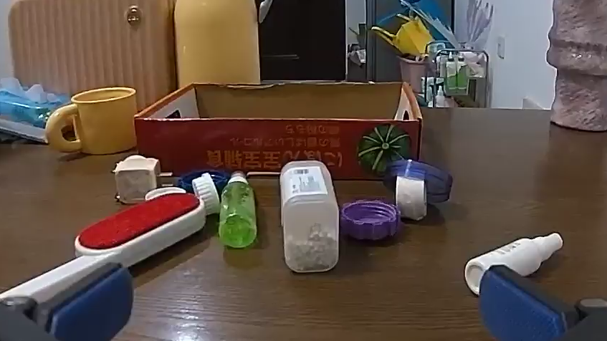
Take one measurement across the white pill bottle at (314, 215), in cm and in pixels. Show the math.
Actual size ≈ 4.2 cm
Endpoints: (281, 217), (338, 215)
Size in pixels = √((338 − 281)² + (217 − 215)²) = 57 px
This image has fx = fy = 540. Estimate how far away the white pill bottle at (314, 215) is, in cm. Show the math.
Distance = focal length × actual size ÷ size in pixels = 540 × 4.2 ÷ 57 = 39.8 cm
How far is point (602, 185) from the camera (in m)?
0.559
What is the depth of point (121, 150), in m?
0.718
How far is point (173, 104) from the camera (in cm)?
72.4
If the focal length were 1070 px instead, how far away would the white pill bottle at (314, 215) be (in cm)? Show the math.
Distance = focal length × actual size ÷ size in pixels = 1070 × 4.2 ÷ 57 = 78.8 cm
